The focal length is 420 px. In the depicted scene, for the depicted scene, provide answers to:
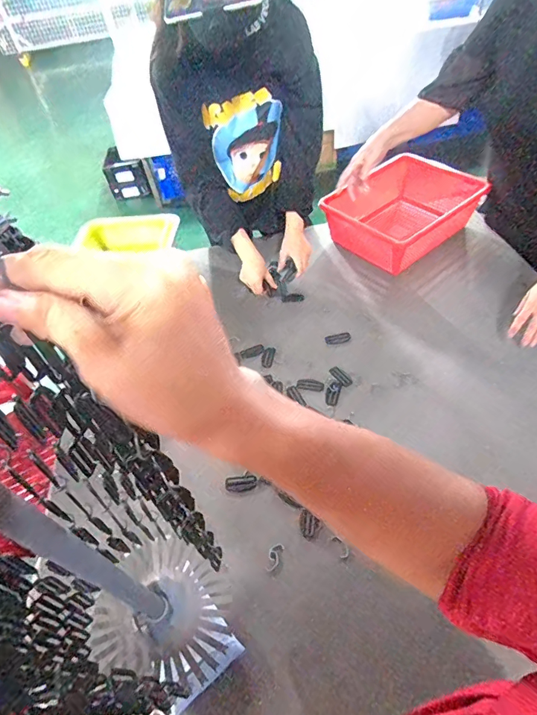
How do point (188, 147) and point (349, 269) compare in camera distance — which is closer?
point (188, 147)

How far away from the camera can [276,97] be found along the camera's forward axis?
946mm

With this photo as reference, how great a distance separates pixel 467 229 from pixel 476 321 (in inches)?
15.94

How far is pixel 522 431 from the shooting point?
85.4cm

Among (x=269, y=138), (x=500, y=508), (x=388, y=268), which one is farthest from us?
(x=388, y=268)

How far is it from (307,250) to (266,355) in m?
0.354

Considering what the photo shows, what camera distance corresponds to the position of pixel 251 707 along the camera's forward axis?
59.8 centimetres

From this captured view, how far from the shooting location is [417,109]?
3.650 feet

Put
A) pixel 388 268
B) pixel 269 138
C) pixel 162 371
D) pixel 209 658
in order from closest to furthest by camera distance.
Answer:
pixel 162 371, pixel 209 658, pixel 269 138, pixel 388 268

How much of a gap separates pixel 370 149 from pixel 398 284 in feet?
1.135

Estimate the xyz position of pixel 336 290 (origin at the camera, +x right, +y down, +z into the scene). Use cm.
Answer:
(18.6, -18.1, 113.1)

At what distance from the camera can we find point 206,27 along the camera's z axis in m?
0.809

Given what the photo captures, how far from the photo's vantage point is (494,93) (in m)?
0.961

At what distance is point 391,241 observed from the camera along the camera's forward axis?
1087 millimetres

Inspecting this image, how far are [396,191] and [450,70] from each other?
0.365m

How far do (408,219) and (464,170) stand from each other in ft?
0.665

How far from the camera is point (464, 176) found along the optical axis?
4.185 ft

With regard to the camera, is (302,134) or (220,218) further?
(220,218)

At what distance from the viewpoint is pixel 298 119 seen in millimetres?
990

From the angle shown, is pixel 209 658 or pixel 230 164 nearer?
pixel 209 658

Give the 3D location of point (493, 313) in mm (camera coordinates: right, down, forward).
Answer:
(562, -109, 1040)

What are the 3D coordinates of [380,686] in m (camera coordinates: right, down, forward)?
(0.160, 0.471, 0.596)

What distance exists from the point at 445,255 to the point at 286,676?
1.041 m
